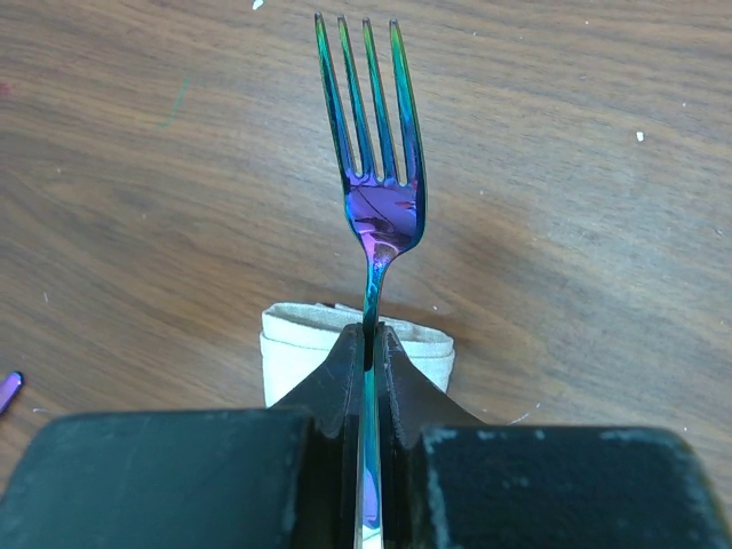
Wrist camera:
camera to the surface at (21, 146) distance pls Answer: 269 millimetres from the camera.
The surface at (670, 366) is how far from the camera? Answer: Looks like 195 millimetres.
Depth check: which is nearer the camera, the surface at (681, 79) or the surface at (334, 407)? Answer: Pretty sure it's the surface at (334, 407).
